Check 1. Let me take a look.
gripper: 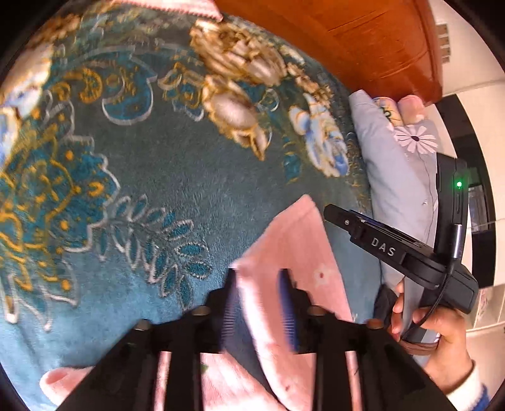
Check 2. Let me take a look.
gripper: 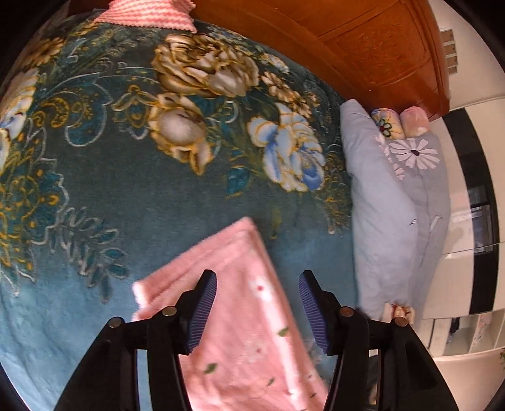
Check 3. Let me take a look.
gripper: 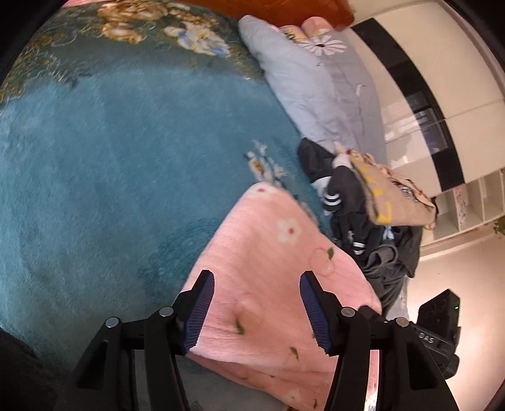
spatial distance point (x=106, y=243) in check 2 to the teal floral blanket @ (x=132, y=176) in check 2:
3 inches.
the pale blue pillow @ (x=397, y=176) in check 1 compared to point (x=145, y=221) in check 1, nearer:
Point (x=145, y=221) in check 1.
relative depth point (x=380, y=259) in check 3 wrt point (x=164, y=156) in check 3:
6 inches.
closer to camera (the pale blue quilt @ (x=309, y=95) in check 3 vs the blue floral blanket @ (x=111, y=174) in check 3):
The blue floral blanket.
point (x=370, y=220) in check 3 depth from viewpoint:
14 inches.
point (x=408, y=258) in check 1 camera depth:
4 inches.
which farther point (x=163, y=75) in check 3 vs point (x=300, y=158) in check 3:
Point (x=300, y=158) in check 3.
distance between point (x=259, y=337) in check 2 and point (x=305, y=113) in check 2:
18 inches.
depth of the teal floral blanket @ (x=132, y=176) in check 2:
7 inches.
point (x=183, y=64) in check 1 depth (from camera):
7 inches.
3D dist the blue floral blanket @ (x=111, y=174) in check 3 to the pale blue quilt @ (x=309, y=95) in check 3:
20 inches.
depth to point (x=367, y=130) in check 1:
17 inches.
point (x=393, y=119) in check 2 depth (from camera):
27 inches.
